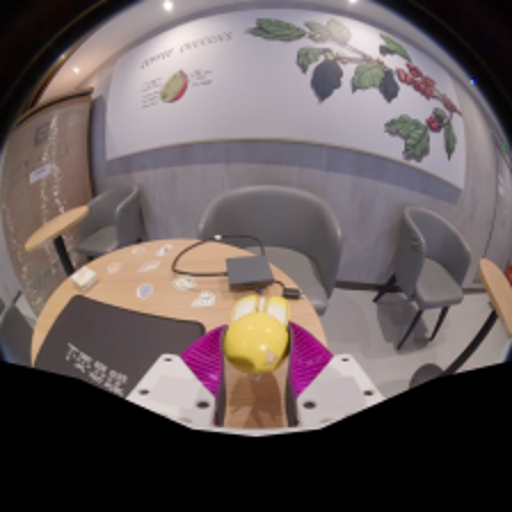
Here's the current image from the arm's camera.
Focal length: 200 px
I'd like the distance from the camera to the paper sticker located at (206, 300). The depth is 30.8 cm.
